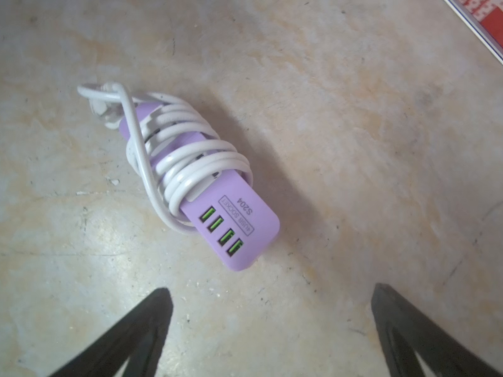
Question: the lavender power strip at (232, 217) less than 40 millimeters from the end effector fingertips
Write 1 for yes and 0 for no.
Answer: 0

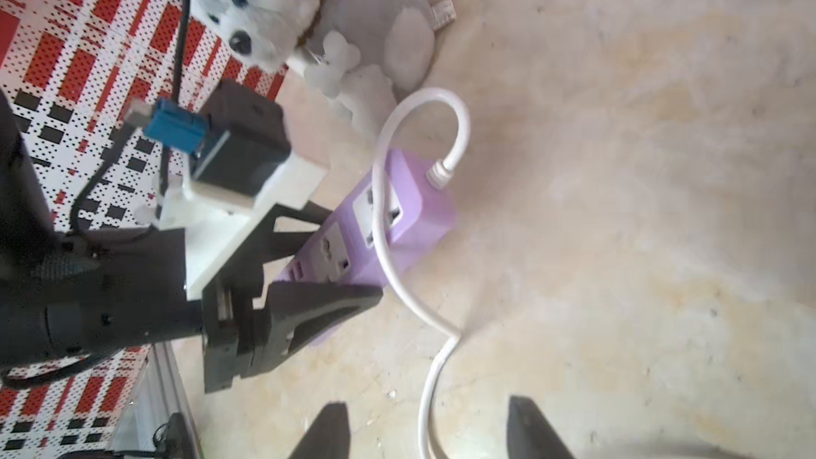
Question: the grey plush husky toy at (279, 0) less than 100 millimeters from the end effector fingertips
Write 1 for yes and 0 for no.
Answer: 0

